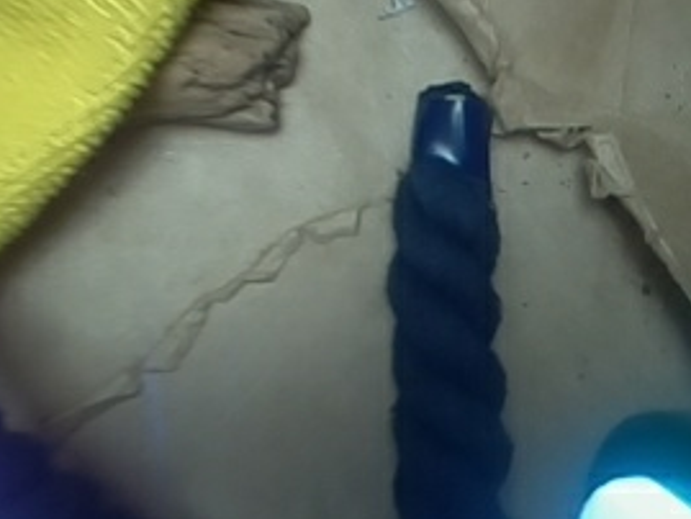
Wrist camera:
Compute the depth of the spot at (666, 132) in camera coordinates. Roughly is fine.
About 5 inches.
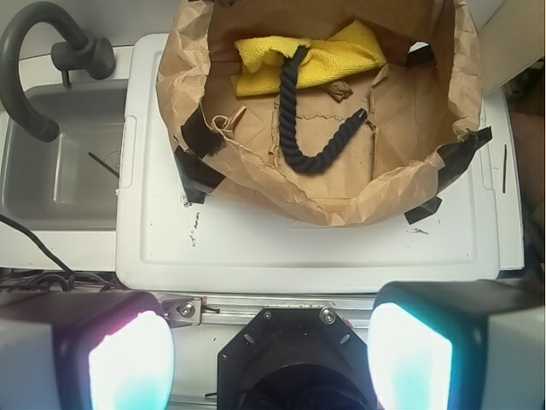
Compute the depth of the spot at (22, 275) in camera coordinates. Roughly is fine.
About 11 inches.
